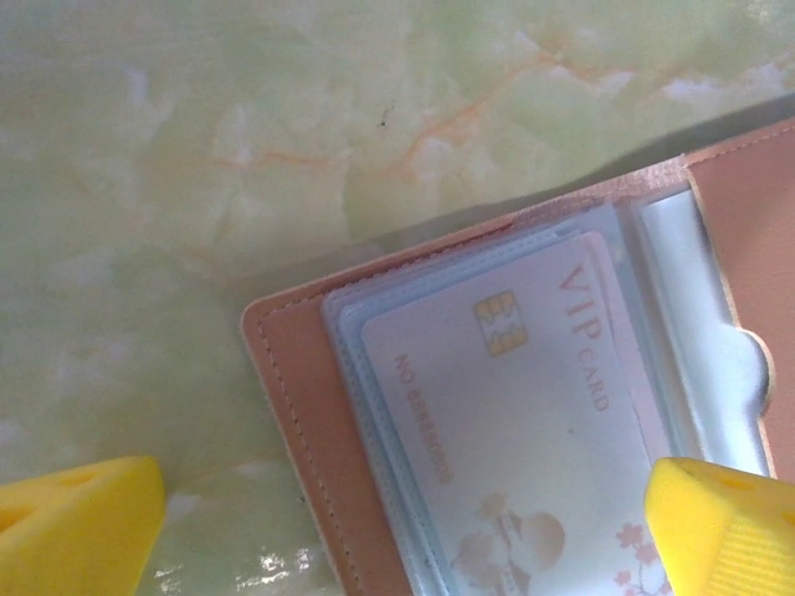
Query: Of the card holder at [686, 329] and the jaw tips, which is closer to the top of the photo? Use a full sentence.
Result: The card holder at [686, 329] is nearer the top of the photo than the jaw tips.
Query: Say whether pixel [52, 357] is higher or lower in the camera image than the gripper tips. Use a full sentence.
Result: Pixel [52, 357] is higher in the camera image.
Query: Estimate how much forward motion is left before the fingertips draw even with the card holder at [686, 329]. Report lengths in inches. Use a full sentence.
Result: The axial distance from the jaws to the card holder at [686, 329] is 1.1 in.
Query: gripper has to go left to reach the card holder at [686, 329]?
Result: No
